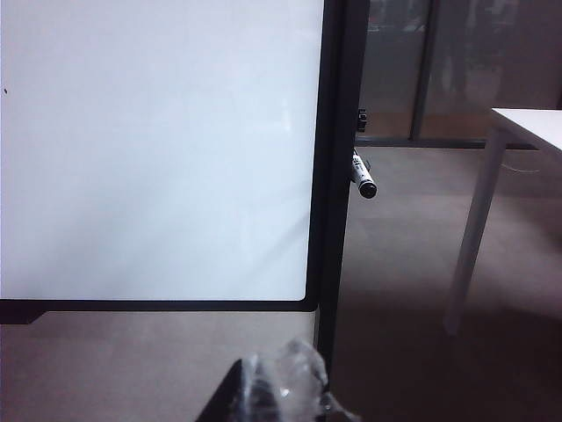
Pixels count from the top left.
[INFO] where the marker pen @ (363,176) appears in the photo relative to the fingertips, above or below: above
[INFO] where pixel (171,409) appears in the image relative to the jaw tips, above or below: below
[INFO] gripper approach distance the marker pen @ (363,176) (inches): 11
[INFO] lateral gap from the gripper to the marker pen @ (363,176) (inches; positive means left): -3
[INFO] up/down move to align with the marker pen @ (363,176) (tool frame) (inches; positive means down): 3
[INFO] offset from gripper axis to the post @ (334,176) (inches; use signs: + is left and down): (-2, 4)
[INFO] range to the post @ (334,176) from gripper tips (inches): 12
